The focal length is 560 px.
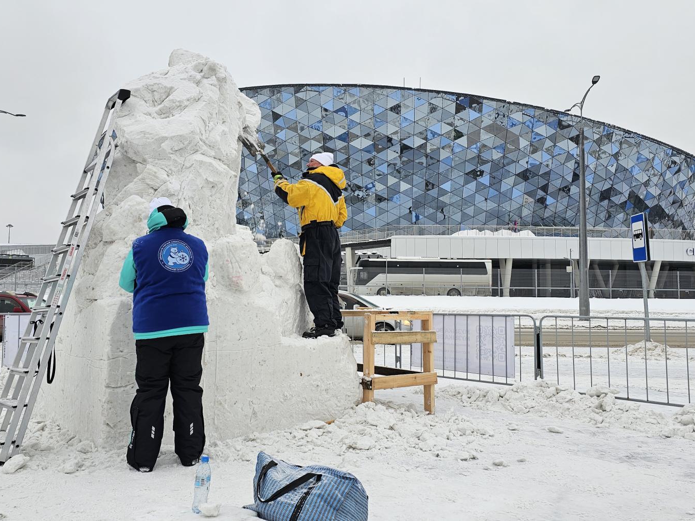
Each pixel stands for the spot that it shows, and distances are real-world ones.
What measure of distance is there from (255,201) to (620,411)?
50938 mm

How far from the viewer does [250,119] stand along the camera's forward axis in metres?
6.63

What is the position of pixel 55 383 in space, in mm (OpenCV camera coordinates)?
(-2730, 1155, 5148)

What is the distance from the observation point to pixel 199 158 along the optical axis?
522 cm

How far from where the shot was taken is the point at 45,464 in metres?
4.08

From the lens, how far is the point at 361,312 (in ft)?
20.2

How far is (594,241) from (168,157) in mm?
40131

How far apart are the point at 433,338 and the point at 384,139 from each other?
4624 centimetres

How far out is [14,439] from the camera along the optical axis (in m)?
4.18

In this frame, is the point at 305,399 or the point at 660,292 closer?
the point at 305,399

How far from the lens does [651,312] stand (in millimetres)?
26879

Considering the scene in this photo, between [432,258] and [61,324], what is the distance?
30448mm

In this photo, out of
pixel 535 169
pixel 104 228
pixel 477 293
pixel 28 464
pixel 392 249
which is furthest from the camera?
pixel 535 169

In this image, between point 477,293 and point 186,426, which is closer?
point 186,426

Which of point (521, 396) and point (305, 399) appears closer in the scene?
point (305, 399)

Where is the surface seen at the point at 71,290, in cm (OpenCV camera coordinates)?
(-236, 26, 471)

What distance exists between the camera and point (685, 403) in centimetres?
710

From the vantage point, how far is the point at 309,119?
5149 centimetres

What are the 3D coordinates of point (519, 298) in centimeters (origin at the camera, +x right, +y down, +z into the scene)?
(969, 214, 3169)

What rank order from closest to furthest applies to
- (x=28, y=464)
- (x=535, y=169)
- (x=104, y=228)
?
(x=28, y=464)
(x=104, y=228)
(x=535, y=169)

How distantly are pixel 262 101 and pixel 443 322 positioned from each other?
4756 centimetres

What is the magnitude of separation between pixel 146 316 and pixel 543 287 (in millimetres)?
33661

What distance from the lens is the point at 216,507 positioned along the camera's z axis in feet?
10.4
